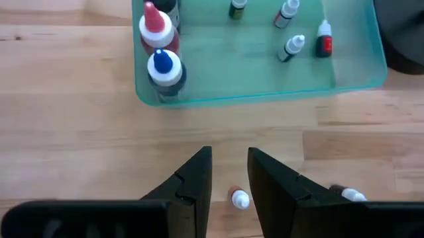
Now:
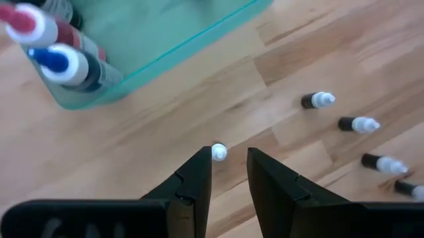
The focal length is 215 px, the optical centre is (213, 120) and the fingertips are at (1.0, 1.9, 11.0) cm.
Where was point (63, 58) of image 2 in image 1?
[170, 64]
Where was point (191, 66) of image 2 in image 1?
[248, 112]
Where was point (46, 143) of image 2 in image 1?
[93, 115]
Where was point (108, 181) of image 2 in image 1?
[125, 176]
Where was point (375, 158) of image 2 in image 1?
out of view
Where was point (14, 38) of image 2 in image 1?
[142, 32]
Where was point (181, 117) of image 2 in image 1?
[219, 150]
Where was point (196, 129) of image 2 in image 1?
[227, 166]
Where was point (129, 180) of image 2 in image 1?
[144, 184]
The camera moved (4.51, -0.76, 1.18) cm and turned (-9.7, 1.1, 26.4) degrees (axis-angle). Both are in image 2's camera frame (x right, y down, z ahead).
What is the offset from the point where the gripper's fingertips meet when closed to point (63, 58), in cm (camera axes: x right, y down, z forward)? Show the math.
In image 1: (170, 64)
Lens distortion: small
Without the rotation = (170, 64) rotated by (9.7, -1.1, -26.4) degrees = (133, 52)
Disparity in x = 133 - 63 = 70 px
Pixels from centre = 133 - 213 = -80 px
Depth = (focal length * move right - pixels from centre * move ahead) / disparity = (215 * 4.51 - (-80) * 1.18) / 70 = (969.65 - (-94.4)) / 70 = 1064.05 / 70 = 15.2 cm
Right of the camera = (x - centre x) * depth / focal length = (63 - 213) * 15.2 / 215 = -10.6 cm
Down from the camera = (y - centre y) * depth / focal length = (58 - 120) * 15.2 / 215 = -4.4 cm
From the fingertips = (right, down, depth) - fingertips = (-10.6, -4.4, 15.2) - (1.0, 1.9, 11.0) = (-11.6, -6.3, 4.2) cm
Would the fingertips close on that exact spot? no
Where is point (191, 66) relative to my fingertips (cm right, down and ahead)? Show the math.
In image 1: (248, 112)
Lens distortion: small
Without the rotation = (248, 112) rotated by (9.7, -1.1, -26.4) degrees = (229, 62)
Disparity in x = 229 - 191 = 38 px
Pixels from centre = 229 - 213 = 16 px
Depth = (focal length * move right - pixels from centre * move ahead) / disparity = (215 * 4.51 - 16 * 1.18) / 38 = (969.65 - 18.88) / 38 = 950.77 / 38 = 25.0 cm
Right of the camera = (x - centre x) * depth / focal length = (191 - 213) * 25.0 / 215 = -2.6 cm
Down from the camera = (y - centre y) * depth / focal length = (66 - 120) * 25.0 / 215 = -6.3 cm
From the fingertips = (right, down, depth) - fingertips = (-2.6, -6.3, 25.0) - (1.0, 1.9, 11.0) = (-3.6, -8.2, 14.0) cm
Would the fingertips close on that exact spot? no
